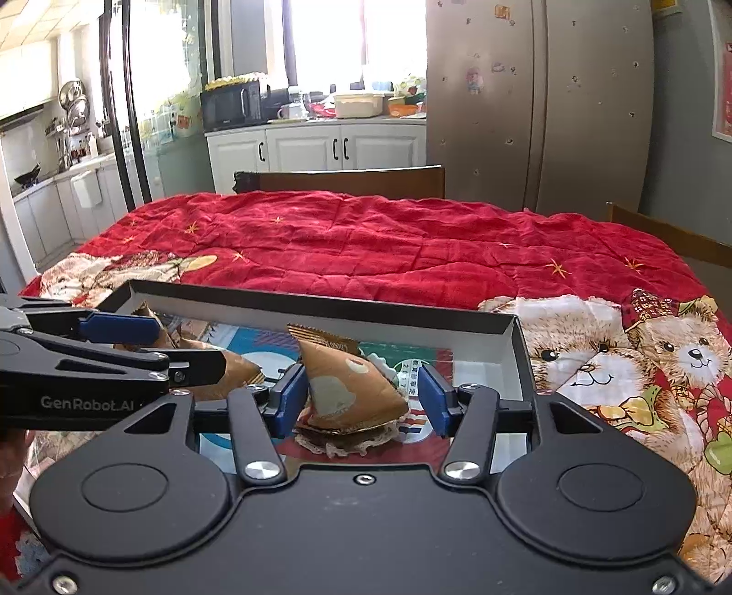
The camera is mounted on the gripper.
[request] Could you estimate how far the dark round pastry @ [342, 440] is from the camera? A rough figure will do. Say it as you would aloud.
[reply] Sixteen centimetres.
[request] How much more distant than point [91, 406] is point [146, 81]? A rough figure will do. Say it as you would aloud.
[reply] One hundred twenty-eight centimetres.
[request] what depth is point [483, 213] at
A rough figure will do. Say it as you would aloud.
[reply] Forty-four centimetres.
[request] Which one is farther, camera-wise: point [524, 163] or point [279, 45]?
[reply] Point [279, 45].
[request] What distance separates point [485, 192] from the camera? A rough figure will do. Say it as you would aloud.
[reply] One hundred twenty centimetres.
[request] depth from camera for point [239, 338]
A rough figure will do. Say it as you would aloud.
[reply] Twenty-four centimetres.
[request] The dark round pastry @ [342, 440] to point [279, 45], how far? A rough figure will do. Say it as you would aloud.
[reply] Two hundred thirty-nine centimetres.
